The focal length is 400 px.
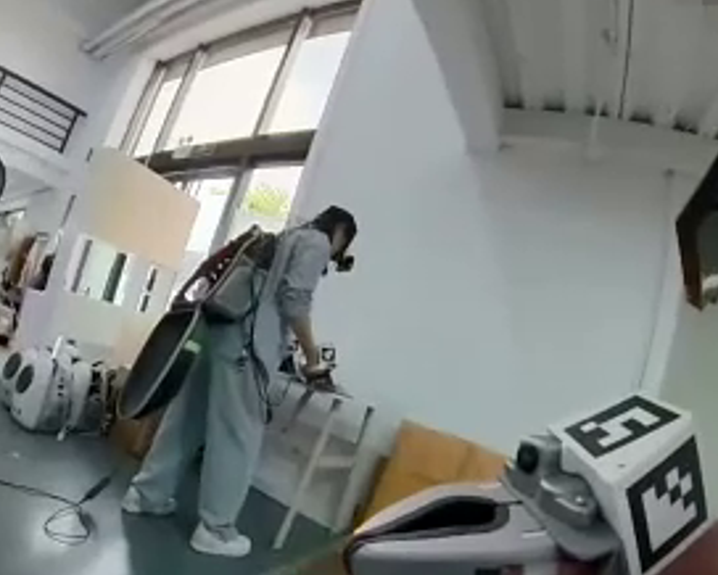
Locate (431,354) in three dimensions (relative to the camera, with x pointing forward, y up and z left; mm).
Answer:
(2284, -370, -418)

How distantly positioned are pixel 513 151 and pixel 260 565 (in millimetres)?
2635

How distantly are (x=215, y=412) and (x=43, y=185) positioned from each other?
19.726ft

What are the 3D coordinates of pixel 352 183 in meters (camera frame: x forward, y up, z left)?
(2.913, 0.737, 0.036)

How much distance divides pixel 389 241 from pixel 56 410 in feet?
7.500

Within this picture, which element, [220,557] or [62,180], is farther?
[62,180]

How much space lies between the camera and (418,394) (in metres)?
2.229

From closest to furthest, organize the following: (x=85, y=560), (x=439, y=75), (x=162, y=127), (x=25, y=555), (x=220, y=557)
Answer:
1. (x=25, y=555)
2. (x=85, y=560)
3. (x=220, y=557)
4. (x=439, y=75)
5. (x=162, y=127)

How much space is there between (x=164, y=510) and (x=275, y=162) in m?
3.157

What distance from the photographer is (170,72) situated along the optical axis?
17.335ft

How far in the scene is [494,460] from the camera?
1.859m

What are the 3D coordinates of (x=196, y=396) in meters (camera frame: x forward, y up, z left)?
(1.394, -0.405, 0.616)

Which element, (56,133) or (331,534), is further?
(56,133)

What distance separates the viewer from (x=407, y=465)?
2.005m

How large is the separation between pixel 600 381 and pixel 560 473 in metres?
2.074

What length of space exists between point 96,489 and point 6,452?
23.19 inches

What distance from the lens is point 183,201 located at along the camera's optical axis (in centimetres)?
324.7

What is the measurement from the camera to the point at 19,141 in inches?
177.10

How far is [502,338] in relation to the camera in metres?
2.176

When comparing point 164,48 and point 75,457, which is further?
point 164,48

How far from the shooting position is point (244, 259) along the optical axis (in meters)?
1.337

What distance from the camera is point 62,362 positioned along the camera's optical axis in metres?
1.955

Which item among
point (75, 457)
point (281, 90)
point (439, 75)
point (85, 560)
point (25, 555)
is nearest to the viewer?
point (25, 555)
